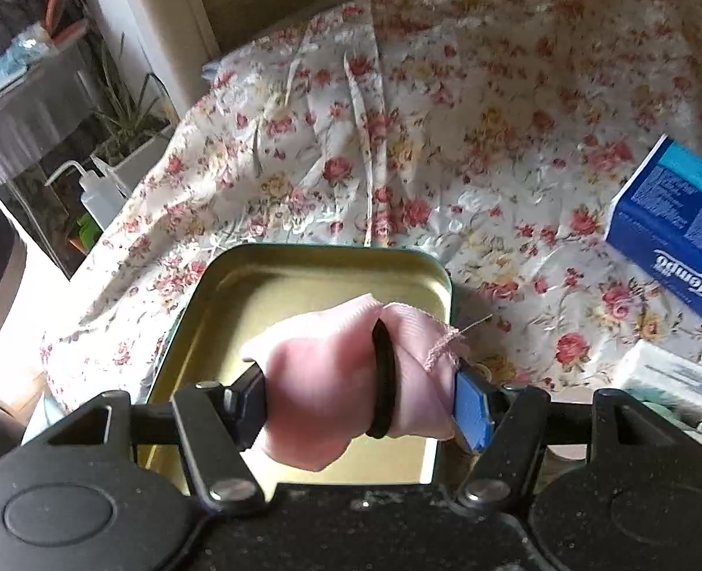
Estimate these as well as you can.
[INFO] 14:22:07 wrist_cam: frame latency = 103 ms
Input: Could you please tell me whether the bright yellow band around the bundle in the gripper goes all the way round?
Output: The band is black, not yellow.
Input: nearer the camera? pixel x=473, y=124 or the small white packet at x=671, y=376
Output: small white packet at x=671, y=376
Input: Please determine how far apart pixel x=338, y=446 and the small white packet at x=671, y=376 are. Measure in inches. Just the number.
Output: 8.3
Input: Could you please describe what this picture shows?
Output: A black gripper holds a bundled pink cloth with a dark band around it above a shallow gold-coloured tray, on a surface covered with a floral cloth.
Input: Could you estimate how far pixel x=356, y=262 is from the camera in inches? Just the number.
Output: 13.1
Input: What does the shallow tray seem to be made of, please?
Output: Metal, it seems.
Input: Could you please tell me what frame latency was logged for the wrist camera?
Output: The logged frame latency was 103 ms.
